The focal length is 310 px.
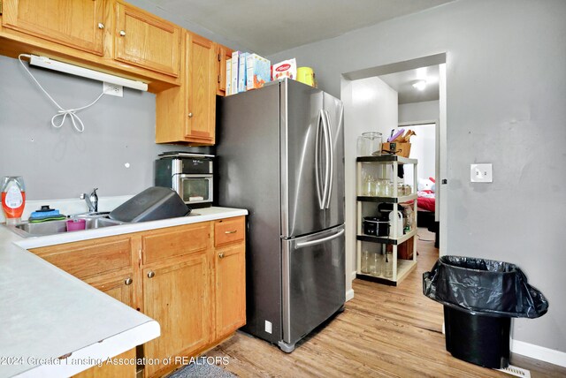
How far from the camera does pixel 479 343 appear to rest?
188cm

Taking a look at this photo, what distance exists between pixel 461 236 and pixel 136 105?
8.44 ft

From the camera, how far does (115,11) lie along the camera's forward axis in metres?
1.82

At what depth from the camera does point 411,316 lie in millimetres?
2592

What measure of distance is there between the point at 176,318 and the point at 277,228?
2.71 feet

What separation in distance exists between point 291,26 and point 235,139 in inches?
44.7

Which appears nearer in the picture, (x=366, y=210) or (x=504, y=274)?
(x=504, y=274)

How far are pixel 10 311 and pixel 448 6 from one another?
287 centimetres

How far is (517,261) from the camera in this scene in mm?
2025

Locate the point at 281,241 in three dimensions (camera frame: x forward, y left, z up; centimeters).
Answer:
(210, 1, -36)

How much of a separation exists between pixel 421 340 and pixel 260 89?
2151 mm

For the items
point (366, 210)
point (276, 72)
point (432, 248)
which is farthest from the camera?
point (432, 248)

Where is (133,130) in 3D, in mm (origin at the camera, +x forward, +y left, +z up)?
(2264, 1104, 436)

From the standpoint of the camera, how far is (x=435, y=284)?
2004 mm

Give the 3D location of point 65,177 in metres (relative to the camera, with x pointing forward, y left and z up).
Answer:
(1.91, 1.36, 0.07)

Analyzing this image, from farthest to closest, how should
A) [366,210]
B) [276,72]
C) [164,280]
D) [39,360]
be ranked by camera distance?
[366,210]
[276,72]
[164,280]
[39,360]

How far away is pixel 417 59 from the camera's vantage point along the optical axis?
7.95 ft

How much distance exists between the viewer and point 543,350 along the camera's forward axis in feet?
6.38

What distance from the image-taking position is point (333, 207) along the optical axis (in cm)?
251

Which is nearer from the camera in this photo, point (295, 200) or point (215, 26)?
point (295, 200)

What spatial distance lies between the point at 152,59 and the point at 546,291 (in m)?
2.94

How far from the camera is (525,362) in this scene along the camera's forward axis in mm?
1930
